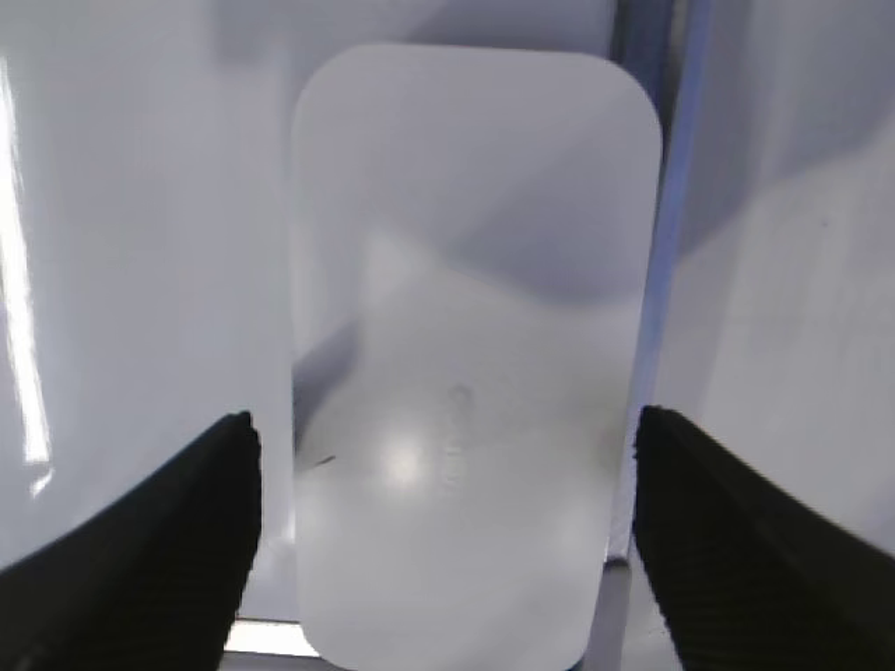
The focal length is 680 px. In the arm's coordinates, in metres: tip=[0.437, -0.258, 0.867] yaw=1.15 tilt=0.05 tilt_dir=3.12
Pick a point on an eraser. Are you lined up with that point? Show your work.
Eraser: at (469, 350)
Going straight down, the gripper lands at: (444, 429)
Gap right in the picture ≈ 0.005 m
Gap up in the picture ≈ 0.015 m
Picture right, in the arm's axes = (cos(yaw), sin(yaw)) = (cos(1.15), sin(1.15)) = (0.408, 0.913)
Picture up, in the arm's axes = (-sin(yaw), cos(yaw)) = (-0.913, 0.408)
Move = gap right × picture right + gap up × picture up = 0.005 × (0.408, 0.913) + 0.015 × (-0.913, 0.408) = (-0.012, 0.011) m
Goal = tip + move = (0.437, -0.258) + (-0.012, 0.011) = (0.425, -0.247) m
Distance to move = √((-0.012)² + 0.011²) = 0.016 m
Lined up (within 0.02 m)? 0.016 < 0.02, so yes
